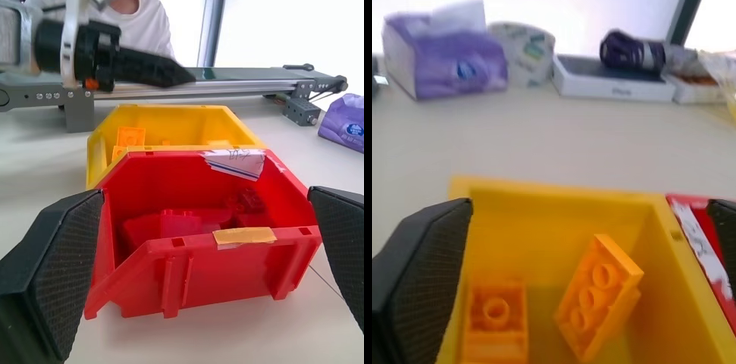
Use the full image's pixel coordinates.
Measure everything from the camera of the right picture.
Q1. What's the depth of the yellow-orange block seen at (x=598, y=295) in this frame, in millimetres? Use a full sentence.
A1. The yellow-orange block seen at (x=598, y=295) has a depth from the camera of 171 millimetres.

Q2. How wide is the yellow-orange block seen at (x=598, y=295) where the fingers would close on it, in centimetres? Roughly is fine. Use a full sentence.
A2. From the image, the width of the yellow-orange block seen at (x=598, y=295) is estimated at 3 centimetres.

